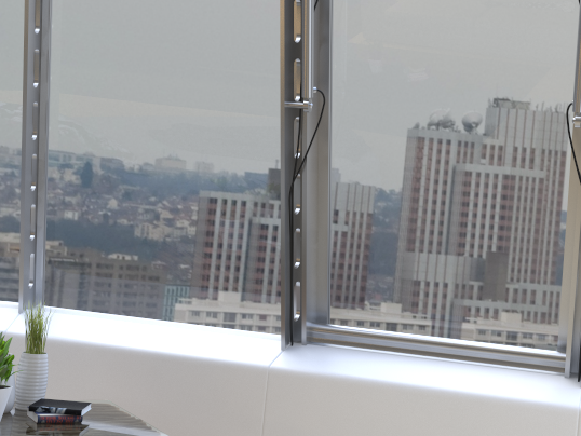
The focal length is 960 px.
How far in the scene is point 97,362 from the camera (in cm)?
519

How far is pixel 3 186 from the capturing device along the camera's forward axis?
18.7 ft

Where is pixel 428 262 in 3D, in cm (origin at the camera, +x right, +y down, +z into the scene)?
(72, 24, 500)

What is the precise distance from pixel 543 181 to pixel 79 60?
2640 mm

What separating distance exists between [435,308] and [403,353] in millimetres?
298

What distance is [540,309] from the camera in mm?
4845

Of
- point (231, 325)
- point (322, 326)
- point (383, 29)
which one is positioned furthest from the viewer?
point (231, 325)

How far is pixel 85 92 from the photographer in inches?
216

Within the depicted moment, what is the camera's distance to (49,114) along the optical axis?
5593 mm

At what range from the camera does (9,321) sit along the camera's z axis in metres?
5.52

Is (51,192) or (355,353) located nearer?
(355,353)

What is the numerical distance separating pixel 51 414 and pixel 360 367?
1531 mm

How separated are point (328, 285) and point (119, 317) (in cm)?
130

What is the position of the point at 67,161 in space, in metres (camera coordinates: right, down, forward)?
(-1.27, -0.33, 5.62)

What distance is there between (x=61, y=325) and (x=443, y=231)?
7.19 ft

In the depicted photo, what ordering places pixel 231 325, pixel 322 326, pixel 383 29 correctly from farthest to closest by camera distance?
pixel 231 325 → pixel 322 326 → pixel 383 29

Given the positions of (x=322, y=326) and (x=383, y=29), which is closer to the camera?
(x=383, y=29)

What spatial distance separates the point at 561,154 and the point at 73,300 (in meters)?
2.99

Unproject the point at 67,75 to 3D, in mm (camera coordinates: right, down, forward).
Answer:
(-1246, -804, 5491)

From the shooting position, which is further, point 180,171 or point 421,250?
point 180,171

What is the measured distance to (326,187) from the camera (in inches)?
199

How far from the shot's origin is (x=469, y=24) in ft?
15.2

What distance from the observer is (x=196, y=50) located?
17.0ft
